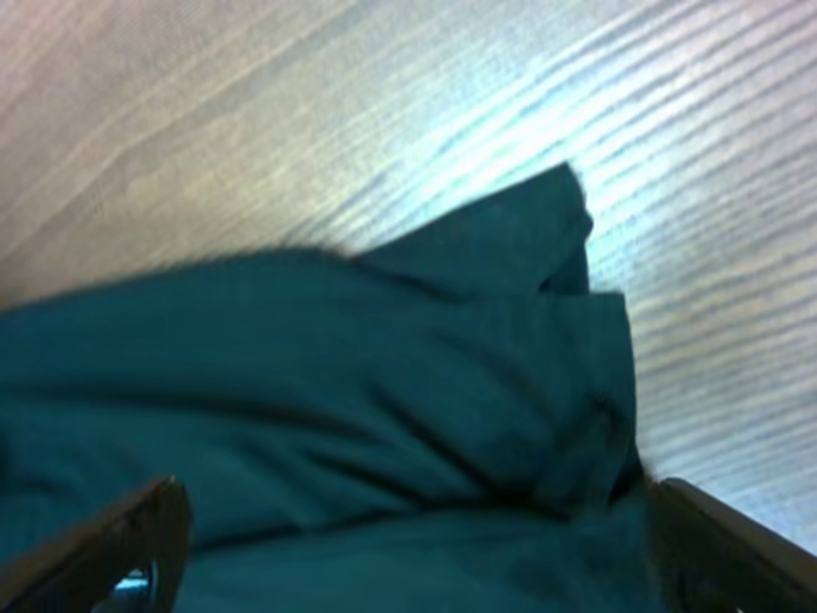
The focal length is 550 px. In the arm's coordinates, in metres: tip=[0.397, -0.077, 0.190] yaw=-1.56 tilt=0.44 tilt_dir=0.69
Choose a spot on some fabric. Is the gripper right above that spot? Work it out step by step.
Fabric: pixel (377, 399)
Spot straight below the gripper: (525, 339)
Gap right in the picture ≈ -0.080 m
Gap up in the picture ≈ -0.037 m
Picture right, in the arm's axes = (cos(yaw), sin(yaw)) = (cos(-1.56), sin(-1.56)) = (0.011, -1.000)
Picture up, in the arm's axes = (-sin(yaw), cos(yaw)) = (1.000, 0.011)
Move = gap right × picture right + gap up × picture up = -0.080 × (0.011, -1.000) + (-0.037) × (1.000, 0.011) = (-0.038, 0.080) m
Goal = tip + move = (0.397, -0.077) + (-0.038, 0.080) = (0.359, 0.003) m
Length of the move = √((-0.038)² + 0.080²) = 0.089 m
Lined up (within 0.02 m)? 0.089 ≥ 0.02, so no
